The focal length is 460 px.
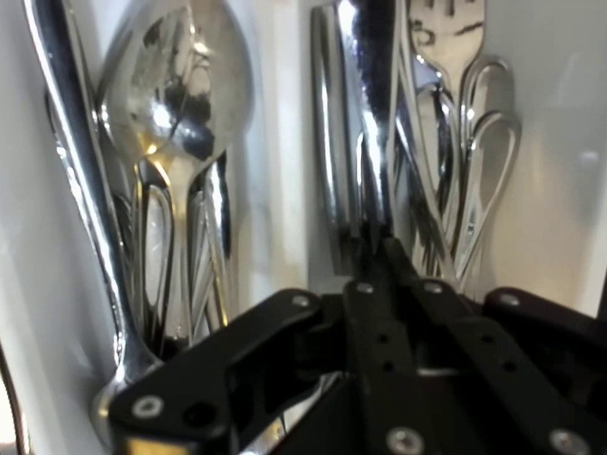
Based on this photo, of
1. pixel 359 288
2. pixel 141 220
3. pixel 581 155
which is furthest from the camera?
pixel 141 220

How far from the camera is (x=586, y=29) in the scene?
0.470 feet

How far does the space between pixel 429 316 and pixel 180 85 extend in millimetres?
109

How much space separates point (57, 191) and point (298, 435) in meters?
0.130

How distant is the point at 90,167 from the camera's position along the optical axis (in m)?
0.162

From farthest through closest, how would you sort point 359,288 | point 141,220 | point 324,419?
point 141,220 > point 359,288 > point 324,419

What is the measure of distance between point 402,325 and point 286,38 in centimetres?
8.0

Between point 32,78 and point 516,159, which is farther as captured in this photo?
point 516,159

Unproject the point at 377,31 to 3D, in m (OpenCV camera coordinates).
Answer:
(0.025, -0.067, 0.159)

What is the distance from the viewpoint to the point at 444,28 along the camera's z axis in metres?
0.160

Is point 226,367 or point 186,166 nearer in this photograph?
point 226,367

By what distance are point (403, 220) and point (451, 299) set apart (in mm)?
63

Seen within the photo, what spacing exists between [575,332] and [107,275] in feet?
0.501

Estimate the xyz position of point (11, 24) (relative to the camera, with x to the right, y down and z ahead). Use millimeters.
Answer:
(-90, -63, 142)

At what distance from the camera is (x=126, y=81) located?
0.506 feet

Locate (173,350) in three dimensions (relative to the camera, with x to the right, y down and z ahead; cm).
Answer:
(-5.4, 5.1, 18.9)

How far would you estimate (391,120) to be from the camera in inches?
6.66

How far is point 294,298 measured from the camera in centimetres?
12.0

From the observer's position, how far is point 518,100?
16.8 centimetres

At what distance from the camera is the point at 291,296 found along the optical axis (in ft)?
0.394

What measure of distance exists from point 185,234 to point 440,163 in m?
0.099

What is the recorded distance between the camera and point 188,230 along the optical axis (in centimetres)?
17.4

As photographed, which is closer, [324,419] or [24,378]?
[324,419]
